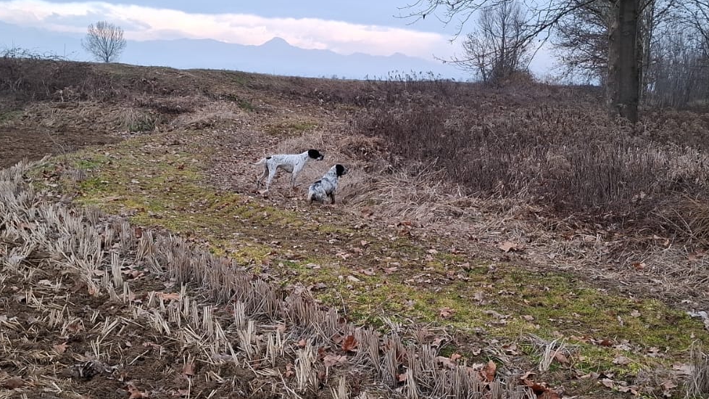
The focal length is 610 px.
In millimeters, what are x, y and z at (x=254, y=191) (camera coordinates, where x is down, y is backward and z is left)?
(-124, -9680, 1580)

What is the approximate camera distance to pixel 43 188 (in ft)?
27.8

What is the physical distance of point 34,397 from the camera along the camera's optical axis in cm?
337

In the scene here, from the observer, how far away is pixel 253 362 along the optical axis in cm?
382

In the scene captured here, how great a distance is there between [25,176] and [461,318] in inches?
294

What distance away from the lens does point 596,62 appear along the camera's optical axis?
88.0ft

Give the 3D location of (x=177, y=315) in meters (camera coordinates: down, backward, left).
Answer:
(0.84, -4.37, 1.28)

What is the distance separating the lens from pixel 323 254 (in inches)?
242

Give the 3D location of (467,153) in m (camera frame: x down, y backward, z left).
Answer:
(-0.73, -9.79, -1.82)

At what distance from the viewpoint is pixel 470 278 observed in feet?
18.0

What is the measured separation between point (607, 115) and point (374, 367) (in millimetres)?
10107

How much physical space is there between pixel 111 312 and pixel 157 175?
607 cm

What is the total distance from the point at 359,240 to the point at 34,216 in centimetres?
366

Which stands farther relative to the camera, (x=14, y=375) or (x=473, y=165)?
(x=473, y=165)

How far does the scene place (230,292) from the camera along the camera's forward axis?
482cm

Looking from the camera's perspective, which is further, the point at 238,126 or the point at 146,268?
the point at 238,126

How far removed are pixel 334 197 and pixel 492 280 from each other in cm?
415

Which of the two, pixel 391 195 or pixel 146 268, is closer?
pixel 146 268

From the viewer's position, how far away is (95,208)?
7.22 meters

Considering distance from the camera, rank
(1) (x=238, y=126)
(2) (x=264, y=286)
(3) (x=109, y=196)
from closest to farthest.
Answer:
1. (2) (x=264, y=286)
2. (3) (x=109, y=196)
3. (1) (x=238, y=126)

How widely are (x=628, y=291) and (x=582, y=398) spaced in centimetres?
216

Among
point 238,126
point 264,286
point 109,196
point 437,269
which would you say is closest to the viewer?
point 264,286

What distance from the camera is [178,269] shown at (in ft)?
16.9
